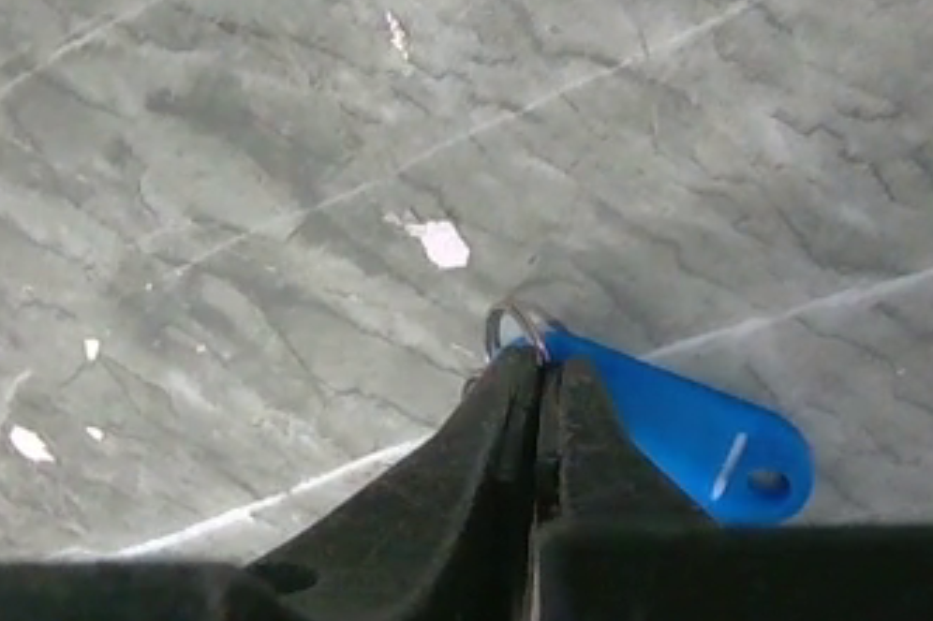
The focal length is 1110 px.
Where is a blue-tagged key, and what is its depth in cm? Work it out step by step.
Location: (720, 445)
Edge pixels: (527, 309), (801, 506)
Size in the image = √((801 − 527)² + (506 − 309)²) = 337 px
True size ≈ 4.7 cm
Distance = focal length × true size ÷ size in the image = 1110 × 4.7 ÷ 337 = 15.5 cm
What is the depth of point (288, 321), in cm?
16.8
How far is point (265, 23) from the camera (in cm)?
14.8
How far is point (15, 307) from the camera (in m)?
0.181
